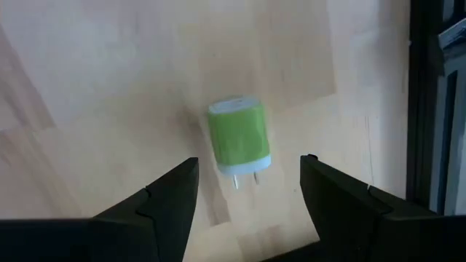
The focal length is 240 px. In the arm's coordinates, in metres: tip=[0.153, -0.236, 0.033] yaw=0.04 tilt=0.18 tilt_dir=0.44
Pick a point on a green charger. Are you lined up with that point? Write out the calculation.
Green charger: pixel (239, 136)
Going straight down, the gripper lands at: (243, 151)
Offset right in the image ≈ -0.003 m
Offset up in the image ≈ 0.009 m
Image right, in the arm's axes = (cos(yaw), sin(yaw)) = (cos(0.04), sin(0.04)) = (0.999, 0.040)
Image up, in the arm's axes = (-sin(yaw), cos(yaw)) = (-0.040, 0.999)
Move = offset right × image right + offset up × image up = -0.003 × (0.999, 0.040) + 0.009 × (-0.040, 0.999) = (-0.003, 0.009) m
Target = tip + move = (0.153, -0.236) + (-0.003, 0.009) = (0.150, -0.227) m
Length of the move = √((-0.003)² + 0.009²) = 0.009 m
Lined up (within 0.02 m)? 0.009 < 0.02, so yes
